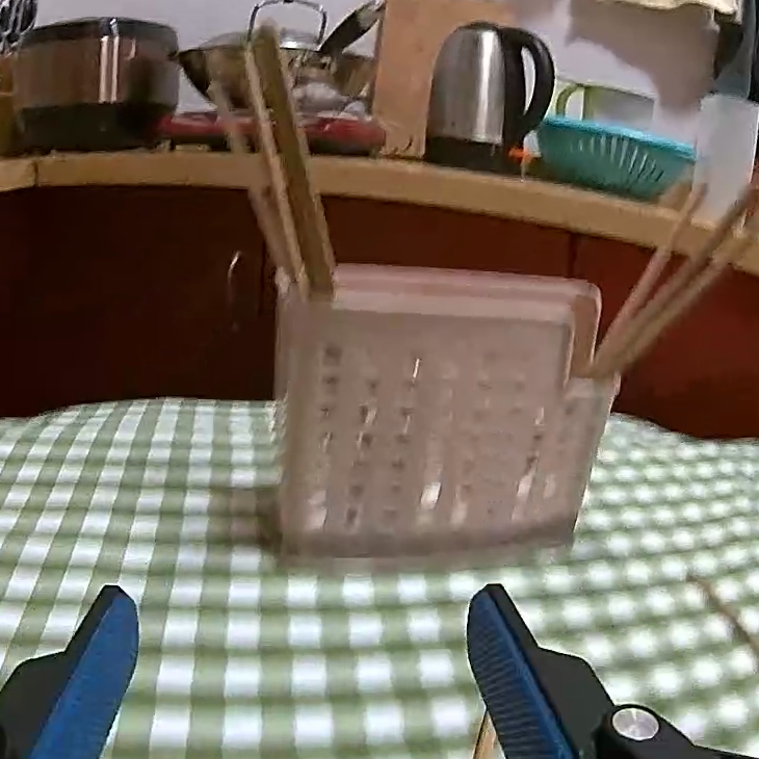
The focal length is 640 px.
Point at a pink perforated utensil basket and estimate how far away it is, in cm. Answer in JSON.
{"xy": [435, 421], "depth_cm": 30.3}
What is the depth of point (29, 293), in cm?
86.5
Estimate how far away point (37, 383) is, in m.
0.92
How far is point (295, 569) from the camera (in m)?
0.34
